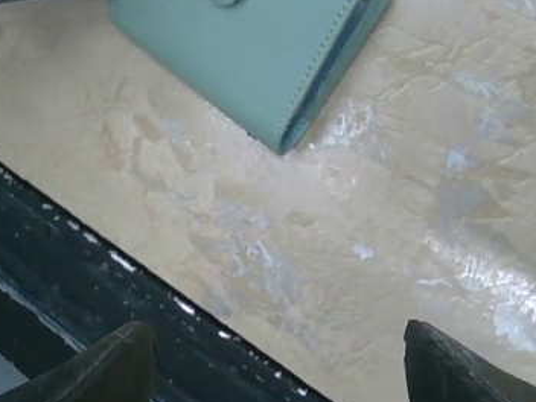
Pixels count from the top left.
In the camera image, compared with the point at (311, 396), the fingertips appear higher.
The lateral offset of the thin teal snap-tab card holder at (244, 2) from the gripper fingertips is 13 millimetres left.
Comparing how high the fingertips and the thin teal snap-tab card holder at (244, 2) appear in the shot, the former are lower.
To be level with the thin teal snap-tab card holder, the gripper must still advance 141 millimetres.
